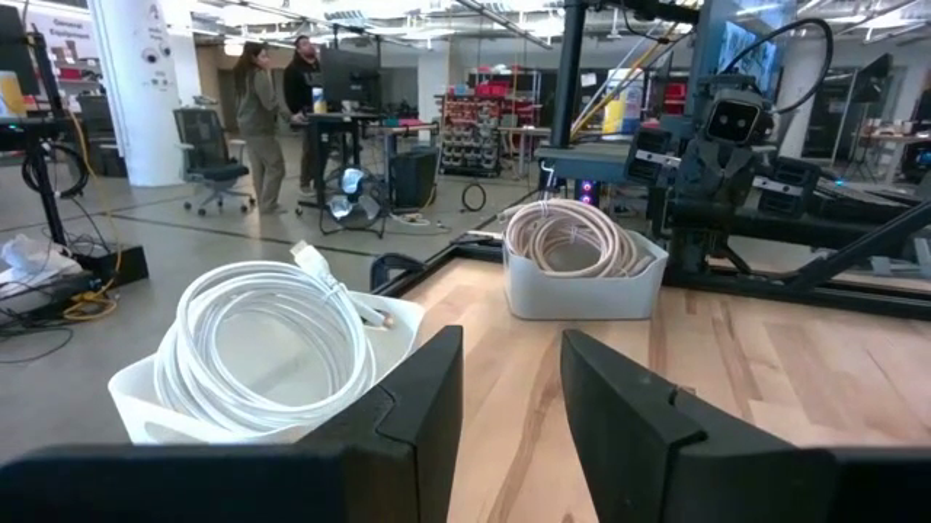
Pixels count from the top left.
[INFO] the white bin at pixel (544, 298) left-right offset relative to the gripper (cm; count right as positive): +7.3
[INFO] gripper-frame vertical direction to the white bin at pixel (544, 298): down
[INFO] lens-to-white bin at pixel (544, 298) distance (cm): 53.6
